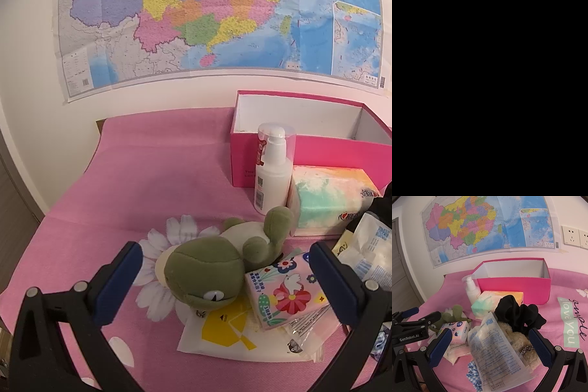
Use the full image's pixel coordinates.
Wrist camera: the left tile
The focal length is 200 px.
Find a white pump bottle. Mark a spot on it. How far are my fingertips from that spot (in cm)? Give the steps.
Where the fingertips would meet: at (224, 239), depth ≈ 13.1 cm
White pump bottle: at (272, 171), depth ≈ 21.9 cm
Forward = object depth − fingertip depth = 21.9 − 13.1 = 8.8 cm
Right of the fingertips ≈ 5.3 cm
Down from the fingertips ≈ -5.3 cm
Straight-line distance = √(forward² + right² + down²) = √(8.8² + 5.3² + (-5.3)²) = 11.6 cm
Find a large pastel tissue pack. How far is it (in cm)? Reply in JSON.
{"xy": [326, 201], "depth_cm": 19.8}
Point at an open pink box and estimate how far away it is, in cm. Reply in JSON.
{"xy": [314, 152], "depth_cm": 24.4}
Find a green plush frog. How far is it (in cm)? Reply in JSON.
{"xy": [209, 269], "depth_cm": 13.7}
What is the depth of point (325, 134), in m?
0.40
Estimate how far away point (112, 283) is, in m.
0.07
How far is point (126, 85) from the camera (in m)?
0.43
